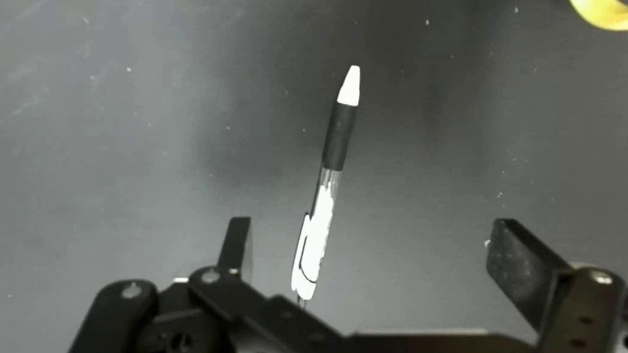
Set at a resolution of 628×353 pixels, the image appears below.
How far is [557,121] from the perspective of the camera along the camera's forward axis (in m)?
0.249

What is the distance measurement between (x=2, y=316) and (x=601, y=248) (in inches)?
13.88

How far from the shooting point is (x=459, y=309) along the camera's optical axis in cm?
27.4

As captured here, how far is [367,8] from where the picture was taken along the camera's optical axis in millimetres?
224

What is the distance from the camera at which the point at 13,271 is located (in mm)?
238

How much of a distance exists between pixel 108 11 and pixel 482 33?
18.7 centimetres

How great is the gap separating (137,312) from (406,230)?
184 millimetres

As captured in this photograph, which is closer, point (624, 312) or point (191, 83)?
point (624, 312)

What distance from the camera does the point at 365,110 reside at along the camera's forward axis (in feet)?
0.775

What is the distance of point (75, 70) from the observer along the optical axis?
8.50 inches

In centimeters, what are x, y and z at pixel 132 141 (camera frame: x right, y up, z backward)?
(-9.5, 1.8, -22.7)

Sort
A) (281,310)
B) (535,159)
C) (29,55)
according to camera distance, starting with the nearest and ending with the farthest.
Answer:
(281,310) → (29,55) → (535,159)

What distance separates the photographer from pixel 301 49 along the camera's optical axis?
8.87 inches

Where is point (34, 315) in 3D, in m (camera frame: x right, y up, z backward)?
(-0.161, -0.080, -0.246)

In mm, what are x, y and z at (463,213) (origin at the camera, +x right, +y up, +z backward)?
(85, -21, -258)

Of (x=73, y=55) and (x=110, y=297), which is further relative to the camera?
(x=73, y=55)

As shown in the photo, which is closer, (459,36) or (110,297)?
(110,297)

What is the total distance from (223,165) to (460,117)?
13.0cm

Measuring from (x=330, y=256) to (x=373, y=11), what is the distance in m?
0.134

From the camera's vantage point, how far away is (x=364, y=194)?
0.248 metres

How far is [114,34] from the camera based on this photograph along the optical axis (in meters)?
0.214

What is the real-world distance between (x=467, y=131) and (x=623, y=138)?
8.8 centimetres

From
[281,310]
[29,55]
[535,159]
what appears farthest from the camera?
[535,159]
